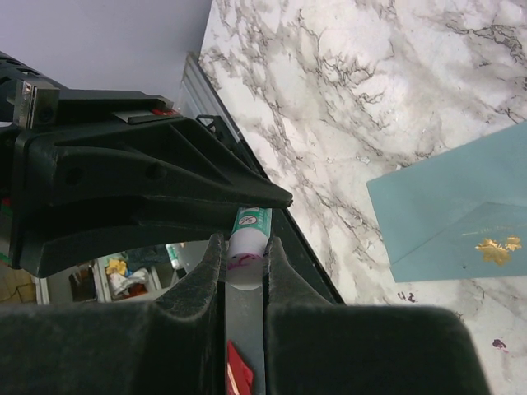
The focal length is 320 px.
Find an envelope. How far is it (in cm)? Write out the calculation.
Pixel: (450, 211)
Opposite edges: (447, 152), (453, 278)
Apparent size = √((453 − 447)² + (278 − 152)²) = 126 px
Actual size ≈ 11.3 cm
Depth = focal length × actual size ÷ apparent size = 320 × 11.3 ÷ 126 = 28.7 cm
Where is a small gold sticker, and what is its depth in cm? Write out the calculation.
Pixel: (492, 250)
Opposite edges: (498, 242), (500, 265)
Apparent size = √((500 − 498)² + (265 − 242)²) = 23 px
Actual size ≈ 1.9 cm
Depth = focal length × actual size ÷ apparent size = 320 × 1.9 ÷ 23 = 26.4 cm
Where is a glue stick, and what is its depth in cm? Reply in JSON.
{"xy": [251, 230], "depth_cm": 15.0}
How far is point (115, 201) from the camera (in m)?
0.149
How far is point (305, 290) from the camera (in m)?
0.083
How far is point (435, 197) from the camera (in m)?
0.293
